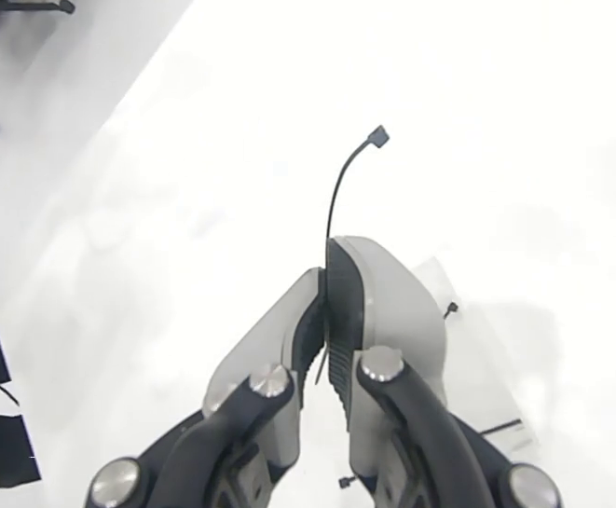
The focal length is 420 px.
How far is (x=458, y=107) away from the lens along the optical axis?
0.816 ft

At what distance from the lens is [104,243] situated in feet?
1.26

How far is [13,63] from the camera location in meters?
2.07

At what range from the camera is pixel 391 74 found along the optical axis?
0.909ft

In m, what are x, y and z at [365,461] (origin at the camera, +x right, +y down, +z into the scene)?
(0.012, 0.044, 0.086)

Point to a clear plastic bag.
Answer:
[485,380]

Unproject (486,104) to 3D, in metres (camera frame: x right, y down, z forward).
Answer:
(0.105, -0.087, 0.240)

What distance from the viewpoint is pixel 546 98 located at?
0.736ft

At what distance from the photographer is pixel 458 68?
0.25 m

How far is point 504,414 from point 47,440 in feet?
1.23

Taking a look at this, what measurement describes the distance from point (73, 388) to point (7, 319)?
0.13 m

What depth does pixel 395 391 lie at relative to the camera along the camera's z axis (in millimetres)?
75

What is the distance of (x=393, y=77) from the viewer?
27.6 centimetres

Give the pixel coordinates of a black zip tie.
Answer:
[379,137]

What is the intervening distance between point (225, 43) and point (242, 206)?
153mm

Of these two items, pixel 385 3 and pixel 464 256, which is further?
pixel 385 3

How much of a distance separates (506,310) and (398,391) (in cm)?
16.4

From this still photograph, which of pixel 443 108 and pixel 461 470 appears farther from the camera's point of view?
pixel 443 108

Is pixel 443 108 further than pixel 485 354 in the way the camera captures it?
Yes
